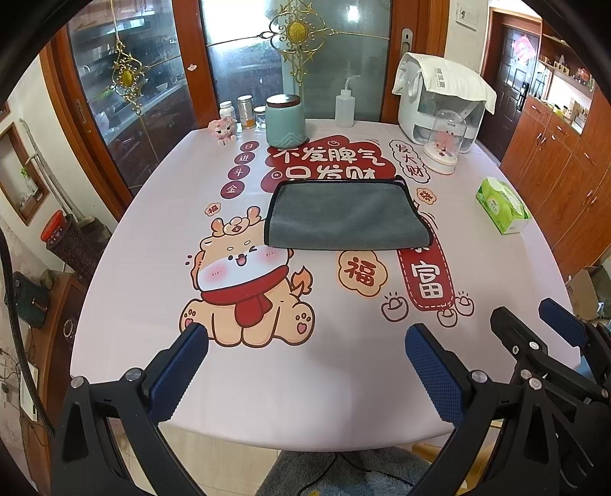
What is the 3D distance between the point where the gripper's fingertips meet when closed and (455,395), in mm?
90

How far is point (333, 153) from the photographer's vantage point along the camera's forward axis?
22.61 inches

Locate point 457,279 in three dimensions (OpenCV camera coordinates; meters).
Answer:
(0.271, 0.038, 0.352)

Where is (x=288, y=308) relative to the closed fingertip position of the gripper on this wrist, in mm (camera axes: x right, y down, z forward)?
(-22, 37, 208)

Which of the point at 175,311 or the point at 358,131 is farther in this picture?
the point at 358,131

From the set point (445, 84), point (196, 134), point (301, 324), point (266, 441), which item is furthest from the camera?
point (196, 134)

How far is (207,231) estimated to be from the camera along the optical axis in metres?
0.431

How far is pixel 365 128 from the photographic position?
0.675m

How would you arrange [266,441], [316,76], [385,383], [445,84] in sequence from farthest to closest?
[316,76] → [445,84] → [385,383] → [266,441]

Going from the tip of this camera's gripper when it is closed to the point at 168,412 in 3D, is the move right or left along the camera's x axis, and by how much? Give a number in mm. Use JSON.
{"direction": "left", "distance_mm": 51}

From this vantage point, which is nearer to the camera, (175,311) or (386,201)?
(175,311)

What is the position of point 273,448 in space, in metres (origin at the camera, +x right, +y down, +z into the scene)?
(-0.038, 0.243, 0.227)

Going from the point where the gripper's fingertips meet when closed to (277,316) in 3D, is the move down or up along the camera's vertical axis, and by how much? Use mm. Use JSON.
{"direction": "down", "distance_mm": 49}

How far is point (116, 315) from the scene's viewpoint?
1.075 feet

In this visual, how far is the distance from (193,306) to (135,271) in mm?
173

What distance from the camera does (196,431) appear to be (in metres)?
0.232

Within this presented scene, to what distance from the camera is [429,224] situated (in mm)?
425

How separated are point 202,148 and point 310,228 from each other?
19.56 inches

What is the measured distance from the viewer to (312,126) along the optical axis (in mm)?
679

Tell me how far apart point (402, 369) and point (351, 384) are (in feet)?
0.243

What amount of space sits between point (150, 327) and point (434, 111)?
2.851ft

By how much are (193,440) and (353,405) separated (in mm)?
927

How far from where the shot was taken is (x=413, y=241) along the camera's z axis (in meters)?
0.380

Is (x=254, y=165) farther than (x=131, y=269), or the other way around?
(x=254, y=165)

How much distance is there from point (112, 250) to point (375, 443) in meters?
0.633

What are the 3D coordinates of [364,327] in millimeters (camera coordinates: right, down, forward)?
(85, 98, 317)

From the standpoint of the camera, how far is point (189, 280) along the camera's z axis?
369 millimetres
